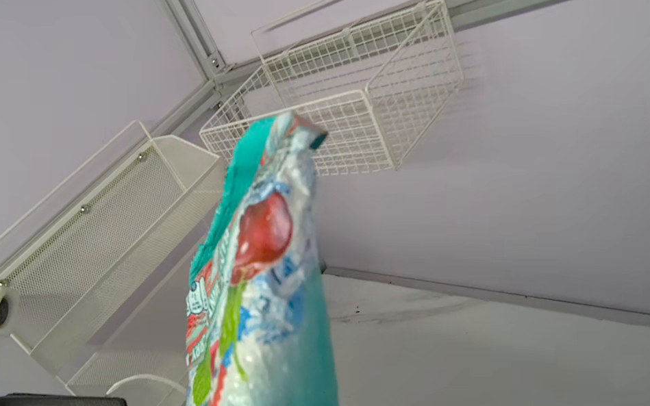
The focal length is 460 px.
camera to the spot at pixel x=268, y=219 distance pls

3.9 in

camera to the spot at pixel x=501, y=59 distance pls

21.5 in

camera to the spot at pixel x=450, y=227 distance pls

28.4 in

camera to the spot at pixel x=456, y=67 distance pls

22.3 in

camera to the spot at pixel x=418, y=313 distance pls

29.6 in

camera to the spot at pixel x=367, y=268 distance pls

35.0 in

